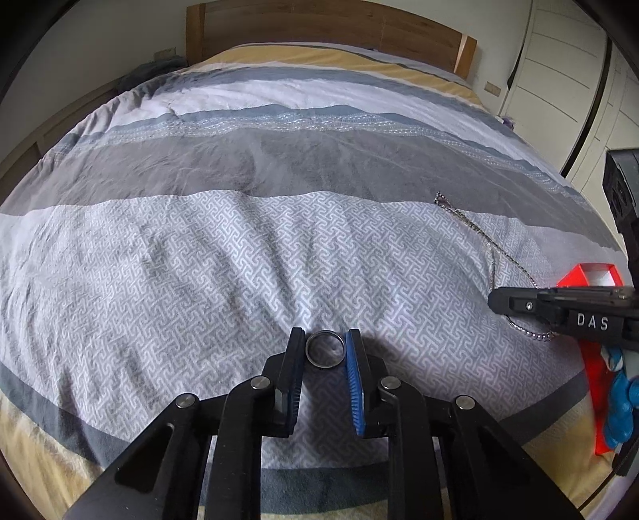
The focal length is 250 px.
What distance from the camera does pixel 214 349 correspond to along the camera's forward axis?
108 millimetres

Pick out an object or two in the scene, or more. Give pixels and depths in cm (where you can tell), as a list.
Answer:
- bed cover (199, 248): 14.3 cm
- red box (591, 275)
- wooden headboard (319, 24)
- dark metal ring (325, 349)
- silver chain (471, 223)

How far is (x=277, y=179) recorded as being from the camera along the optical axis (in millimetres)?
196

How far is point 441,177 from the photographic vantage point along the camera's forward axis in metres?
0.23

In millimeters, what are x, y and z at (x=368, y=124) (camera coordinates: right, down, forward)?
(63, -213, 306)

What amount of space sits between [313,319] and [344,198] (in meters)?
0.10

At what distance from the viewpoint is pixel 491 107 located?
1315 millimetres

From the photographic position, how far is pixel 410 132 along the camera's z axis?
306mm

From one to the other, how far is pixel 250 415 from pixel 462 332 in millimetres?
122

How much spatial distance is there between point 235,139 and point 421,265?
24.5 centimetres

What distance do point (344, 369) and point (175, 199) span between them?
17.9 cm

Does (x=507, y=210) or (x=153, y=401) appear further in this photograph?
(x=507, y=210)

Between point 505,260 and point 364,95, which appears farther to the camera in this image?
point 364,95

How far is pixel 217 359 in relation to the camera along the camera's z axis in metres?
0.10

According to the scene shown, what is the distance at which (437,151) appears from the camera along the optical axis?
0.914 ft

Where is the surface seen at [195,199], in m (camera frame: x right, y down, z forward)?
(-0.103, -0.058, 0.172)

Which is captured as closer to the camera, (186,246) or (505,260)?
(186,246)

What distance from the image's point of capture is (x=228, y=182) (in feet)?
0.62
